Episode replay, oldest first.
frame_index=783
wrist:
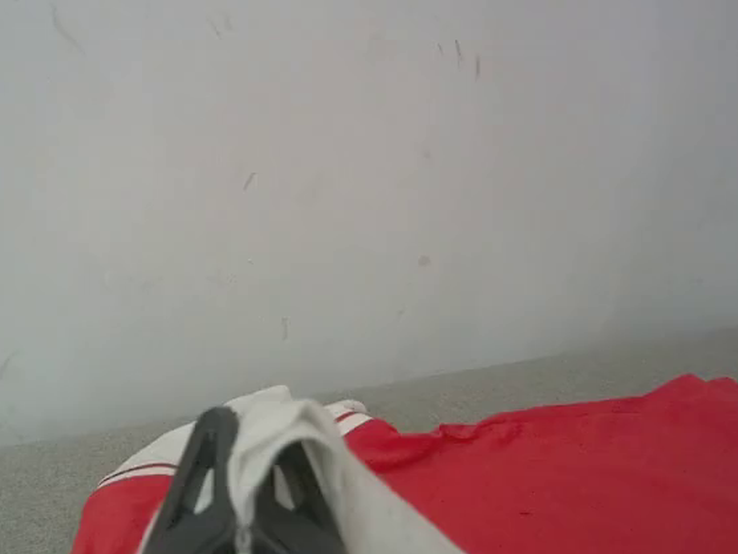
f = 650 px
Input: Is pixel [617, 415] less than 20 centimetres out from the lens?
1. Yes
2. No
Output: 2.
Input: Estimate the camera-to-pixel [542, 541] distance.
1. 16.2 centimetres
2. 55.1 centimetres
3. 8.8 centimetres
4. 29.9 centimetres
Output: 4.
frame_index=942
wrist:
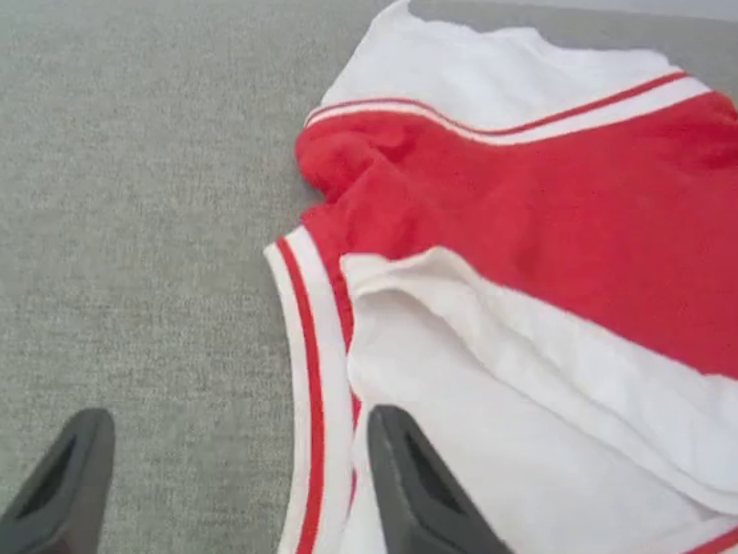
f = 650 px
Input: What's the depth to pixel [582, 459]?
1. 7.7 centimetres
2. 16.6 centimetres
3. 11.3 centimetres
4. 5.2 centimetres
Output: 2.
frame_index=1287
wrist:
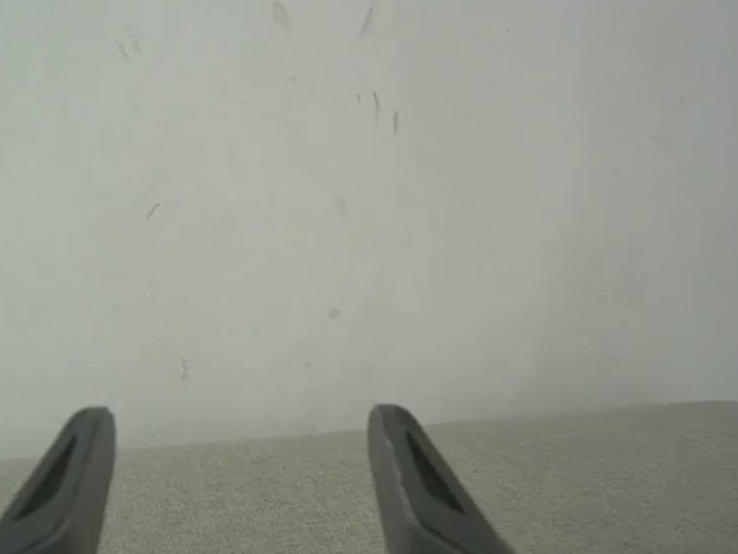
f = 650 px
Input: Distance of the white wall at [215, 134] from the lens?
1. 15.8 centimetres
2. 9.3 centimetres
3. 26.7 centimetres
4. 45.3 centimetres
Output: 4.
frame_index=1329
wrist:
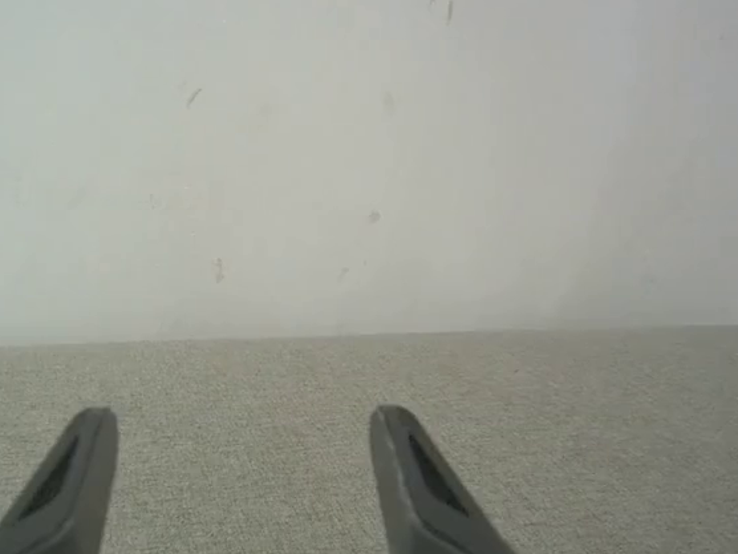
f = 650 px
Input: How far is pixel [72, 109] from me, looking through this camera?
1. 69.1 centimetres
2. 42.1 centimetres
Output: 2.
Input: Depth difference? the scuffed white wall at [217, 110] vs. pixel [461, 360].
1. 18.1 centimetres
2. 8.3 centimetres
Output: 2.
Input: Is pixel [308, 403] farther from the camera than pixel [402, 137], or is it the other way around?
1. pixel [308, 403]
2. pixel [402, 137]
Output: 2.
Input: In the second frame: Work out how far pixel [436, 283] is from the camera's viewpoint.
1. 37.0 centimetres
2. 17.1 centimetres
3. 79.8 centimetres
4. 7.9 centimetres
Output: 2.
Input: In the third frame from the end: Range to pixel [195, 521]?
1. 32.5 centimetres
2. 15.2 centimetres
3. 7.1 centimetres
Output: 2.
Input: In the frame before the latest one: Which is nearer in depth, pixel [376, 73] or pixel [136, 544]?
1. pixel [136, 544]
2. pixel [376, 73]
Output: 1.
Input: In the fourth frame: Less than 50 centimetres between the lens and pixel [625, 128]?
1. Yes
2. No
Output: 2.
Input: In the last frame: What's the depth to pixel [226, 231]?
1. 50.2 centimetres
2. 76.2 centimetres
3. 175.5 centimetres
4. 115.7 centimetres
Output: 1.
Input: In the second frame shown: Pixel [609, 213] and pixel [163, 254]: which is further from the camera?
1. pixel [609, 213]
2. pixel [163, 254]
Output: 1.
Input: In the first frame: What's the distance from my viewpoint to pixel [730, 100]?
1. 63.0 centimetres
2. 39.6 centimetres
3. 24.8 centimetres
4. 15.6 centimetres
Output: 1.
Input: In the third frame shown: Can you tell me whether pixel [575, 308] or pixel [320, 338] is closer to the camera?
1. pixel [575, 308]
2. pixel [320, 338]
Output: 2.
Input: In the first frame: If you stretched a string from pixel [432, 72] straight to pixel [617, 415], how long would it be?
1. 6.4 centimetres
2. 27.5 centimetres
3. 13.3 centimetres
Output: 2.
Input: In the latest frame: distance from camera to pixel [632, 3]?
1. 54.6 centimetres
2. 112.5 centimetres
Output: 1.
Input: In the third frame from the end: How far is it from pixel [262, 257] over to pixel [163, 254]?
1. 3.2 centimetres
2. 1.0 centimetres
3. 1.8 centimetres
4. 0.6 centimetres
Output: 1.
